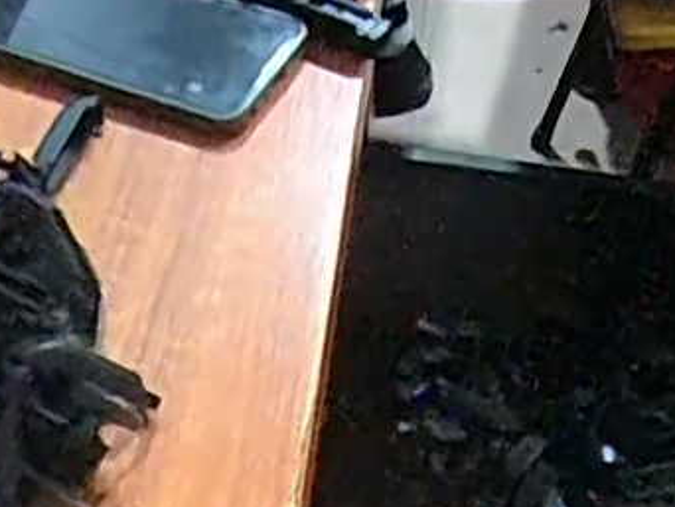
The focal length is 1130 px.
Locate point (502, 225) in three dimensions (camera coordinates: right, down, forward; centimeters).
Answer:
(13.2, -2.2, 90.5)

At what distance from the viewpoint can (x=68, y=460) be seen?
36.9cm

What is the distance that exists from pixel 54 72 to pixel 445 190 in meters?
0.449

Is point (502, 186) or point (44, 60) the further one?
point (502, 186)

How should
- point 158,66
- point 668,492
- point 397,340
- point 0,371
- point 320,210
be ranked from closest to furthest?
point 0,371
point 320,210
point 158,66
point 668,492
point 397,340

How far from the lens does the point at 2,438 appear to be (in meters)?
0.364

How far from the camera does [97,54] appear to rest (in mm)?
517

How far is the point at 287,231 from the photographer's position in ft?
1.493

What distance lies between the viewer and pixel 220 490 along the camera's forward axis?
372 millimetres

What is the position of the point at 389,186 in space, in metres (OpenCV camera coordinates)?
(0.042, -0.054, 0.911)

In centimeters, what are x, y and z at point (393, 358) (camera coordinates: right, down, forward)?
(4.4, 8.1, 88.5)

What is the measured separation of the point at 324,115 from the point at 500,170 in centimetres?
44.0

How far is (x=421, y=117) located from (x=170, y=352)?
1014 mm

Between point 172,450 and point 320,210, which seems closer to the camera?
point 172,450

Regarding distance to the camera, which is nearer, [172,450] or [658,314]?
[172,450]

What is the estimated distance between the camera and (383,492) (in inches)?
32.32

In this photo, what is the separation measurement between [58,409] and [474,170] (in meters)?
0.582

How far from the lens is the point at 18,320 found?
0.382 meters

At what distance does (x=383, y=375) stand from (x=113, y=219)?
0.450 meters

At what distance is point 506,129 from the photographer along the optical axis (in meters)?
1.634

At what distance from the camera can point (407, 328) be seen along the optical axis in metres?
0.897

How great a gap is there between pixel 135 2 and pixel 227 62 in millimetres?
59

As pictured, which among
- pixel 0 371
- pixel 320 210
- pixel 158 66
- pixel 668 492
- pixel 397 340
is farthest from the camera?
pixel 397 340
